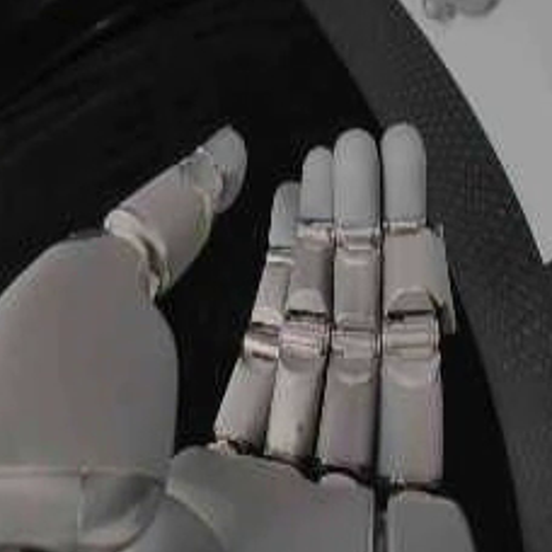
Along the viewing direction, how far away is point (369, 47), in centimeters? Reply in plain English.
Along the camera's viewing axis, point (369, 47) is 35.4 cm out.
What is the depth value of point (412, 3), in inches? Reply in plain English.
The range from the camera to point (412, 3) is 9.4 in.
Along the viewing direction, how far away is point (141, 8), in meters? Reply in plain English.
The distance between the lens and point (141, 8) is 1.113 m.
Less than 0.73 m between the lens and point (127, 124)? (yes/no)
No
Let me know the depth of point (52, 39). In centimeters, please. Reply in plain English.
Relative to the camera, point (52, 39) sits at a depth of 102.8 cm.
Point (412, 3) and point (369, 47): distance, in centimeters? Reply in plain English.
In the real scene, point (412, 3) and point (369, 47) are separated by 12.0 cm, point to point.
